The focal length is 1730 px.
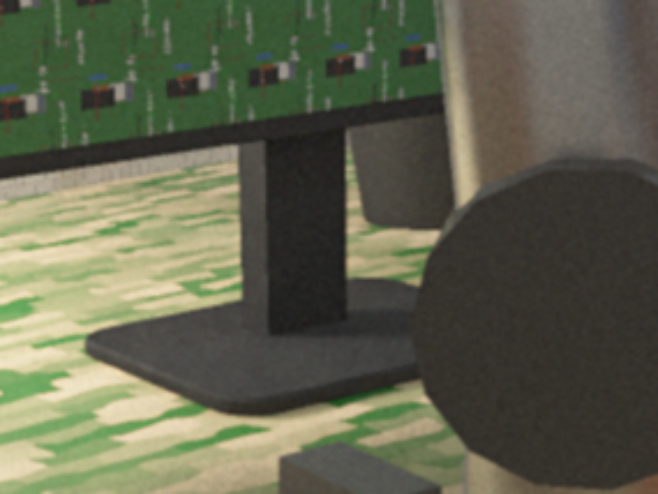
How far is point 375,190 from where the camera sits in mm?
1267

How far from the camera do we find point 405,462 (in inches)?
30.87

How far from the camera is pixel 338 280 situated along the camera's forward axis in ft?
3.21

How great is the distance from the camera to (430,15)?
3.193 feet

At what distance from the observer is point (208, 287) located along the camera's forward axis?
3.634ft

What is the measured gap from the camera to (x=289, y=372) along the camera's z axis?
888mm
